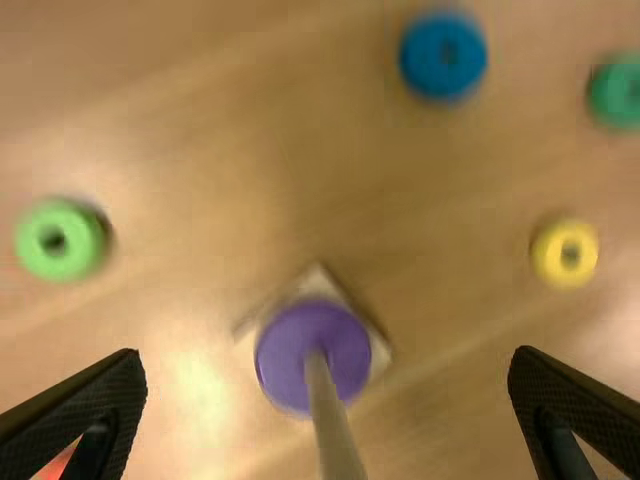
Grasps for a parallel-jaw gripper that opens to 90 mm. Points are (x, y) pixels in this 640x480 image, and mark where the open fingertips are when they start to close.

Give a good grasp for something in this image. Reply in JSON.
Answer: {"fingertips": [[68, 190], [69, 293]]}

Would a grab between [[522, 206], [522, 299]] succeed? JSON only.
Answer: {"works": false, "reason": "slips"}

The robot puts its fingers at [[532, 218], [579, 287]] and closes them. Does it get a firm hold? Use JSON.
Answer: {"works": true}

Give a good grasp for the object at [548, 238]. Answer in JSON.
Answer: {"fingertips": [[555, 296], [559, 210]]}

